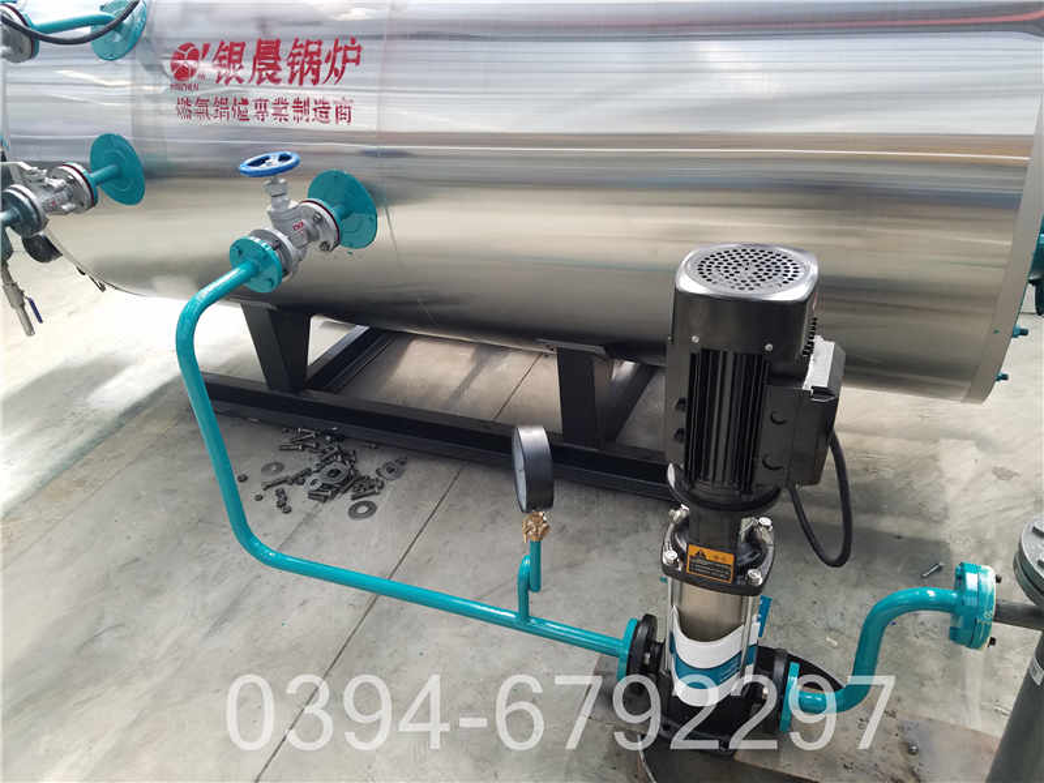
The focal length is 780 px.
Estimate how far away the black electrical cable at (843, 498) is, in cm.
106.2
